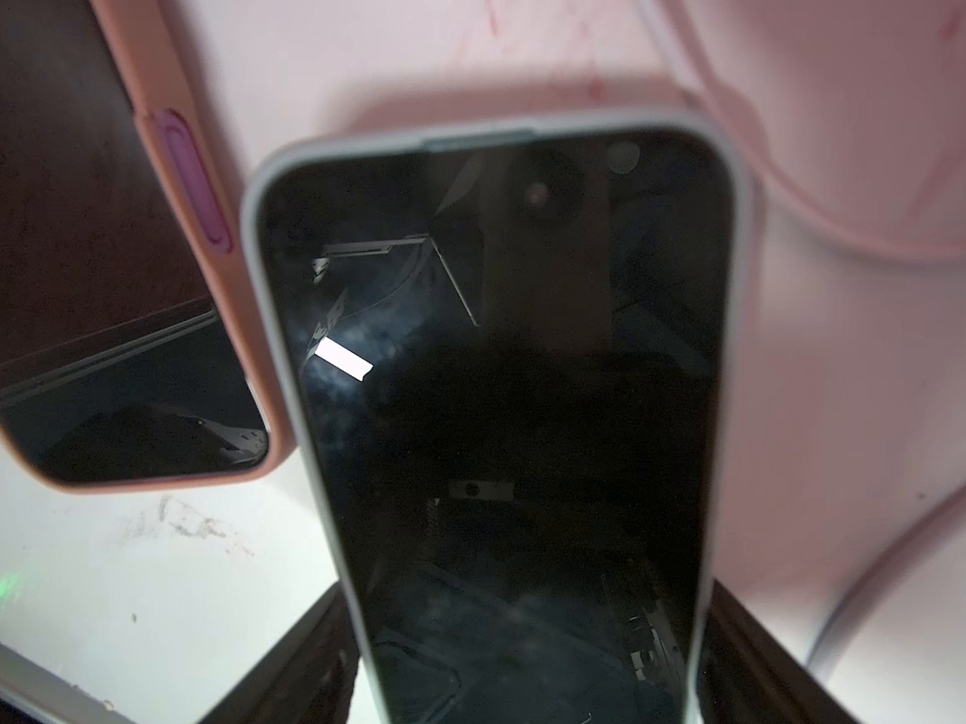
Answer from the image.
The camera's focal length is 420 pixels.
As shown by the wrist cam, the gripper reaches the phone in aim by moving up.
